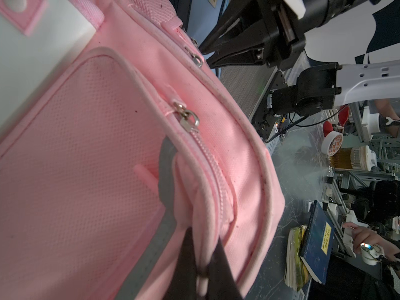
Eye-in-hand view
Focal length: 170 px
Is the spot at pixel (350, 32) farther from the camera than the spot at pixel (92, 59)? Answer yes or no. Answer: yes
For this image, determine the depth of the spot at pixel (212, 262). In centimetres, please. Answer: 7.1 cm
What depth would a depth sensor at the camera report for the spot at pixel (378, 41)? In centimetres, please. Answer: 48.3 cm
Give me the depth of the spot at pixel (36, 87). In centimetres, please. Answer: 9.9 cm
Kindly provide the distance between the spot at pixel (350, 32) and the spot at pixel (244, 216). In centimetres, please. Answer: 70.0 cm
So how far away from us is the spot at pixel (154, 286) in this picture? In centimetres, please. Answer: 9.8 cm
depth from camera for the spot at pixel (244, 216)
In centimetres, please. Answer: 9.6 cm
